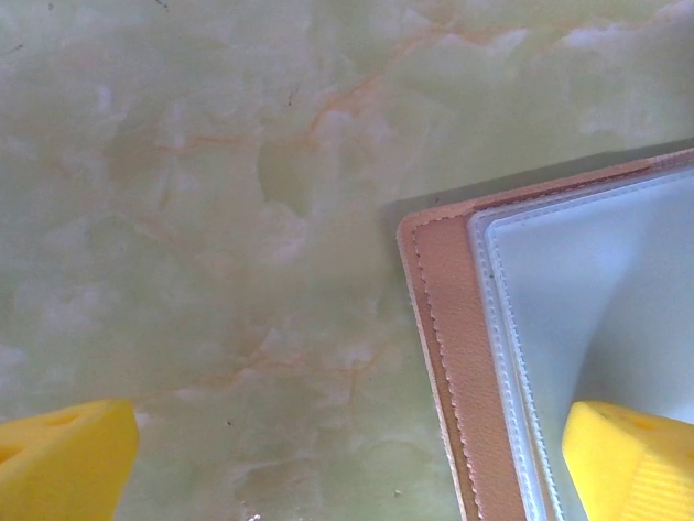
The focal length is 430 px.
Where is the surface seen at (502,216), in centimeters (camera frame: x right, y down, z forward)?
(3.4, -0.9, 9.3)

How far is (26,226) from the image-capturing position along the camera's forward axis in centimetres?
10.9

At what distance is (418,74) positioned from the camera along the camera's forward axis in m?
0.108

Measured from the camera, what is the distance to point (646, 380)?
0.094 meters

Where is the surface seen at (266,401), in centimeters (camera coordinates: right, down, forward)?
(-2.0, 3.4, 10.5)

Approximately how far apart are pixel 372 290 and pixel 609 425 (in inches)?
2.16

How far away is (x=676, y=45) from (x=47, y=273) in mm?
167

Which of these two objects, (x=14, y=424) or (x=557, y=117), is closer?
(x=14, y=424)

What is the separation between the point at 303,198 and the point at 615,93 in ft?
0.267

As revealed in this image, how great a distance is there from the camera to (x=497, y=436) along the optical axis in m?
0.098

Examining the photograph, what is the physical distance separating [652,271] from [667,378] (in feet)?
0.078

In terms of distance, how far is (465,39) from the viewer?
0.354 feet

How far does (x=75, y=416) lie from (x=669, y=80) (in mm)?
152

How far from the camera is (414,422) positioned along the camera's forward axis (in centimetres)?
10.4

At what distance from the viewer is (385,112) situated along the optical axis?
108 millimetres

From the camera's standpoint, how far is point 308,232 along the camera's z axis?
0.350 ft

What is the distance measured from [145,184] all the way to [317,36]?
0.057m

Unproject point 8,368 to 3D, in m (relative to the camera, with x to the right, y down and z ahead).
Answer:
(-0.085, 0.027, 0.108)

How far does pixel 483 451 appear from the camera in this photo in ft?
0.325

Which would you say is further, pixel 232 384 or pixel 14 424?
pixel 232 384
